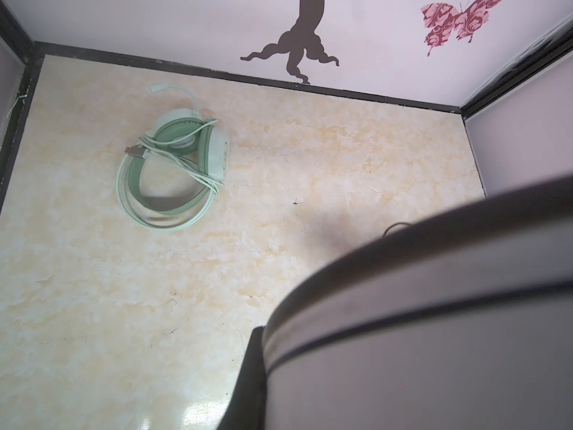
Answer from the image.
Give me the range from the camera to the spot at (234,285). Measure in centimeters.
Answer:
46.4cm.
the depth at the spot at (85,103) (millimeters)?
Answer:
Around 459mm.
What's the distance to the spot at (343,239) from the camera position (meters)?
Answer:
It's 0.555m away.
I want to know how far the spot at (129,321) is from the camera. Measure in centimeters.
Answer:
Estimated at 40.1cm.
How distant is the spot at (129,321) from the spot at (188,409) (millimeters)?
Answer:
Straight line: 167mm.
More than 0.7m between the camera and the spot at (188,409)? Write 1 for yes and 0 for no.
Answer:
0
